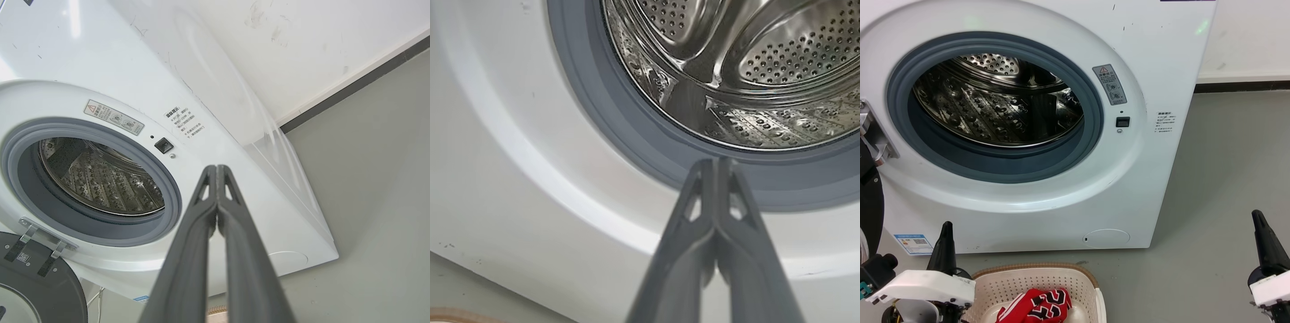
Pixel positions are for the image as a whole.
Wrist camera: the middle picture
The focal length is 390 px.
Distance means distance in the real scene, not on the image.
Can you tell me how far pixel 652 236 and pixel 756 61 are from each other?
39.8 cm

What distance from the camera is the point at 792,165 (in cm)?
37.8

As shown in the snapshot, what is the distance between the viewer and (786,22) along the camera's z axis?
609 mm

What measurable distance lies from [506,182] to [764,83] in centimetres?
47.2

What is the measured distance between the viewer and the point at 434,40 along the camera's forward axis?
326 mm

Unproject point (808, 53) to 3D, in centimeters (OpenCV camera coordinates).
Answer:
(27.8, -18.6, 63.2)

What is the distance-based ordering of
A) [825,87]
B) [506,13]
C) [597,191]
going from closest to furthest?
[506,13] < [597,191] < [825,87]

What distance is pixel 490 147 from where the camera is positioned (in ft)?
1.258

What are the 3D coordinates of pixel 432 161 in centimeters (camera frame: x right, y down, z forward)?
(-20.0, 0.0, 41.9)

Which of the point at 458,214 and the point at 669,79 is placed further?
the point at 669,79

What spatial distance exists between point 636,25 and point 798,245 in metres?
0.470

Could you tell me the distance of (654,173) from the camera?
14.88 inches

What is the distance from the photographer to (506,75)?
1.161 ft

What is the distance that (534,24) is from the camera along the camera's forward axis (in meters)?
0.318

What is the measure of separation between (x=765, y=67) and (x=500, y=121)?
0.466 meters

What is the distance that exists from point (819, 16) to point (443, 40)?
52.5 cm

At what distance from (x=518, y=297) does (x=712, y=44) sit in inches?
19.09

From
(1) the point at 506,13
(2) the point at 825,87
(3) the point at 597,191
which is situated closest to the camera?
(1) the point at 506,13

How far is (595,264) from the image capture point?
0.455 m

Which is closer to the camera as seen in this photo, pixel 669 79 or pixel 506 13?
pixel 506 13

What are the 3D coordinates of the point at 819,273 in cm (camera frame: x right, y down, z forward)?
(17.8, 11.7, 38.1)

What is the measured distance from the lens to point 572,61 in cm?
32.6

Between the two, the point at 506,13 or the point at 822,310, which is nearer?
the point at 506,13
